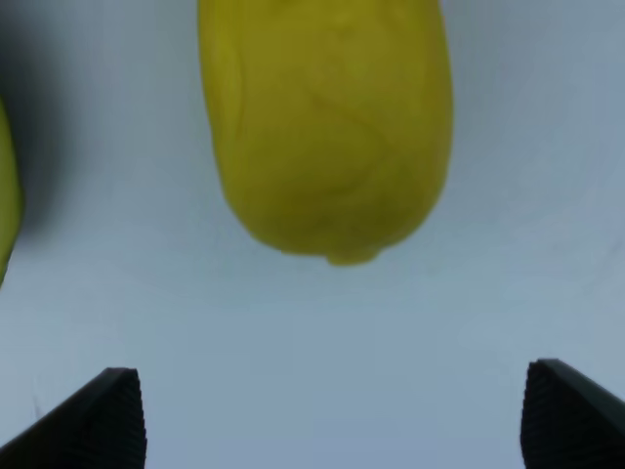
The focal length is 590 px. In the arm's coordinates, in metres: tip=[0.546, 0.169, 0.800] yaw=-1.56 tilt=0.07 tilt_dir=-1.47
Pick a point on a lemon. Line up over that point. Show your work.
Lemon: at (327, 127)
Spot straight below the gripper: (309, 237)
Gap right in the picture ≈ 0.002 m
Gap up in the picture ≈ 0.047 m
Picture right, in the arm's axes = (cos(yaw), sin(yaw)) = (cos(-1.56), sin(-1.56)) = (0.011, -1.000)
Picture up, in the arm's axes = (-sin(yaw), cos(yaw)) = (1.000, 0.011)
Move = gap right · picture right + gap up · picture up = 0.002 · (0.011, -1.000) + 0.047 · (1.000, 0.011) = (0.047, -0.001) m
Target = tip + move = (0.546, 0.169) + (0.047, -0.001) = (0.593, 0.168) m
Length of the move = √(0.047² + (-0.001)²) = 0.047 m
Lined up before the move (within 0.02 m)? 0.047 ≥ 0.02, so no
